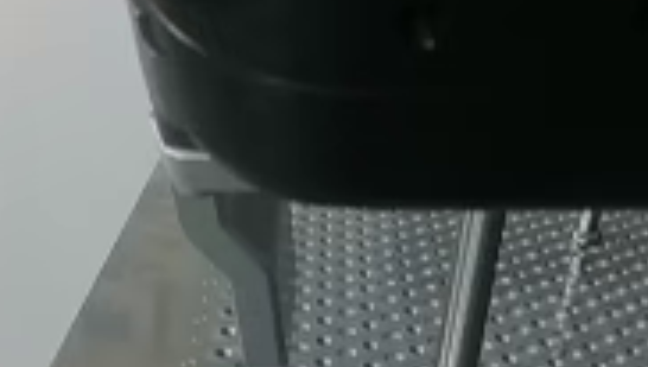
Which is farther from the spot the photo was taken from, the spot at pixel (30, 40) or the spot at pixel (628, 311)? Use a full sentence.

Between the spot at pixel (30, 40) and the spot at pixel (628, 311), the object deeper in the scene is the spot at pixel (30, 40).

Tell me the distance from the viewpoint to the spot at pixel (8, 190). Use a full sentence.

Measured from the camera, the spot at pixel (8, 190) is 49.3 inches away.

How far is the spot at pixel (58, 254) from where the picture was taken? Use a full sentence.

The depth at the spot at pixel (58, 254) is 50.3 inches.

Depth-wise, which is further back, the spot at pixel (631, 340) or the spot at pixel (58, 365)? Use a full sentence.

From the camera's viewpoint, the farther of the spot at pixel (631, 340) and the spot at pixel (58, 365) is the spot at pixel (631, 340).

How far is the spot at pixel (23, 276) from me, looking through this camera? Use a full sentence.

The image puts the spot at pixel (23, 276) at a depth of 50.7 inches.

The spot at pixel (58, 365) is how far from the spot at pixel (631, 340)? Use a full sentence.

Going straight from the spot at pixel (631, 340) to the spot at pixel (58, 365) covers 9.9 inches.

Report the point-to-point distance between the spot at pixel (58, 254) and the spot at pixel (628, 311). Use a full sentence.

The direct distance between the spot at pixel (58, 254) and the spot at pixel (628, 311) works out to 34.8 inches.

